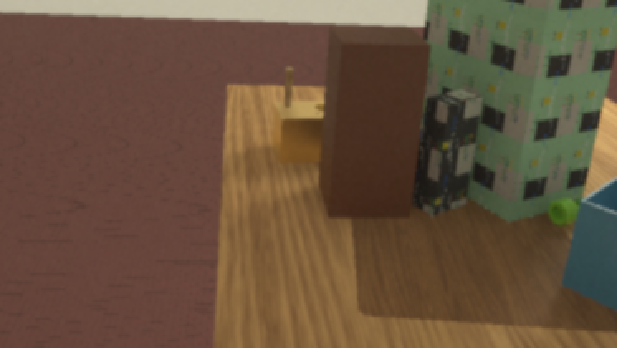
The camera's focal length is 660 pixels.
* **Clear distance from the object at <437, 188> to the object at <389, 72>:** 10 mm
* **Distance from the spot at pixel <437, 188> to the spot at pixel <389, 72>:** 128 mm
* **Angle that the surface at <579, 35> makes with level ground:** 90 degrees
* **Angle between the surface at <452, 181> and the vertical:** 0 degrees
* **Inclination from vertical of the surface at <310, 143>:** 0 degrees
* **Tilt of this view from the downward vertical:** 65 degrees
